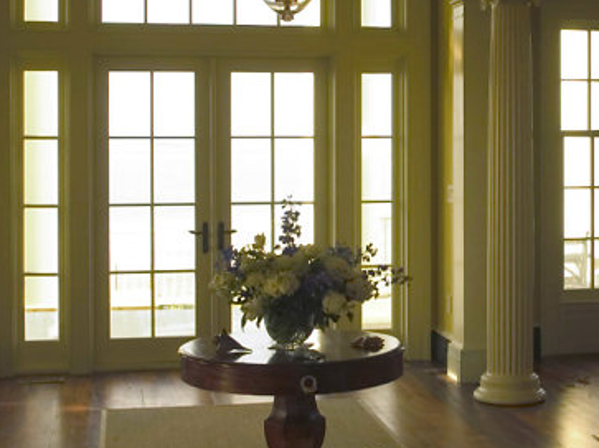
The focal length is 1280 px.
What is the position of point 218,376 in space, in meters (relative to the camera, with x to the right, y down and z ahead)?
(-0.31, 0.60, 5.16)

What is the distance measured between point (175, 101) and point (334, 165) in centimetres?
116

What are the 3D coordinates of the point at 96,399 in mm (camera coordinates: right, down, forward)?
(-1204, 1047, 7915)

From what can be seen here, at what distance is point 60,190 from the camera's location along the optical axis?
865 centimetres

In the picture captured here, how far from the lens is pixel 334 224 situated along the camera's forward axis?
29.1 ft

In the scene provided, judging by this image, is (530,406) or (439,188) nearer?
(530,406)

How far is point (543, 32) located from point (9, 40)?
3643mm

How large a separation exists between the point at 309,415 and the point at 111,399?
9.04 ft

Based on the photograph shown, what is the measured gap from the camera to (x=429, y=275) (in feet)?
29.7

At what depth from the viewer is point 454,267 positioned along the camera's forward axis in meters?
8.44

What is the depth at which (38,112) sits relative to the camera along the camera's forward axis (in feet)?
28.4

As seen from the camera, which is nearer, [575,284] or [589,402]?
[589,402]

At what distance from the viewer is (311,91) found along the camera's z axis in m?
8.92

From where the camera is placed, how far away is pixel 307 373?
16.6 feet

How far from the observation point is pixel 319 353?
17.4ft

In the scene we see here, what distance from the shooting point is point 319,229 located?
8900 mm

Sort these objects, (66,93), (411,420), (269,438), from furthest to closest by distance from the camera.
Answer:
(66,93) → (411,420) → (269,438)

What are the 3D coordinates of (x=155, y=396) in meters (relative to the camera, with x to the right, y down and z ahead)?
(-0.86, 1.04, 8.00)

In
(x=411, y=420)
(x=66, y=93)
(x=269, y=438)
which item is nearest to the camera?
(x=269, y=438)

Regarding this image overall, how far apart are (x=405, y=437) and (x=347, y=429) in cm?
34

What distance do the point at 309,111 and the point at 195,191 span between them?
0.97 meters

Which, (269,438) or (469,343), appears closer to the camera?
(269,438)

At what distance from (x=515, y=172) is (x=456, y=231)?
77 centimetres
